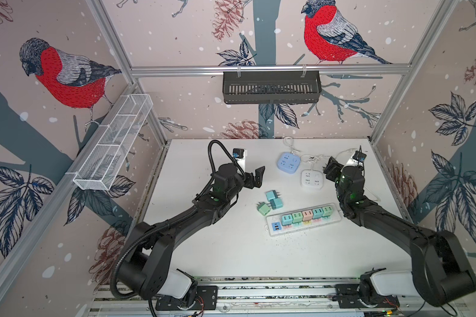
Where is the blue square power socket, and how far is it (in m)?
(287, 162), 1.089 m
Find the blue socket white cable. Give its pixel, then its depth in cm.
(292, 149), 116.5 cm
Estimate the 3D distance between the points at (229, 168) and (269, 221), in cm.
35.2
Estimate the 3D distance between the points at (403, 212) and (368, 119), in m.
0.492
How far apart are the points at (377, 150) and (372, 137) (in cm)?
8.1
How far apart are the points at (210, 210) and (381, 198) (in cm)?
79.6
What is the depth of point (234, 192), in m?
0.711
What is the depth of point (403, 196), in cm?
102.1
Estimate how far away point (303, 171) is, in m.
1.059
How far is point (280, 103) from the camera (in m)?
1.117
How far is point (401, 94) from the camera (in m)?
1.024
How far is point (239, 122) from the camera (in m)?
1.198
